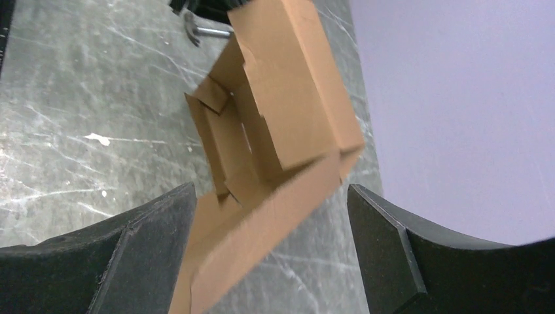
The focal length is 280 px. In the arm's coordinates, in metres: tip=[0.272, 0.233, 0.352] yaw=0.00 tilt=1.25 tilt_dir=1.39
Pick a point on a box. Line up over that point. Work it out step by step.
Box: pixel (272, 112)
Where the gripper would land: (172, 231)
Gap right in the picture: about 0.047 m
Gap up in the picture: about 0.102 m
Picture right, in the arm's axes = (cos(yaw), sin(yaw)) = (cos(0.00), sin(0.00)) = (1.000, 0.000)
Picture up, in the arm's axes = (-sin(yaw), cos(yaw)) = (0.000, 1.000)
Move = gap right * picture right + gap up * picture up = 0.047 * (1.000, 0.000) + 0.102 * (0.000, 1.000) = (0.047, 0.102) m
New position = tip + move = (0.272, 0.233) + (0.047, 0.102) = (0.319, 0.335) m
Length of the move = sqrt(0.047^2 + 0.102^2) = 0.112 m
Lined up before the move (within 0.02 m)? 0.112 >= 0.02, so no
